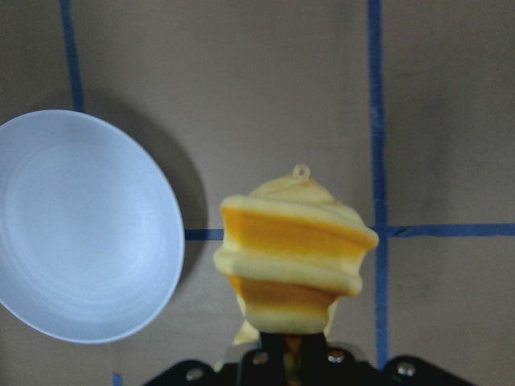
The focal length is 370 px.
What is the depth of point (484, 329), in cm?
30.1
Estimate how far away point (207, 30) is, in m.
0.29
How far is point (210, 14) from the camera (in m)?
0.29
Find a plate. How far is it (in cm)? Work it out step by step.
Pixel: (92, 229)
Edge pixels: (92, 117), (92, 342)
Apparent size = 342 - 117 = 225 px
Real size ≈ 19.6 cm
Depth = focal length × real size / apparent size = 370 × 19.6 / 225 = 32.2 cm
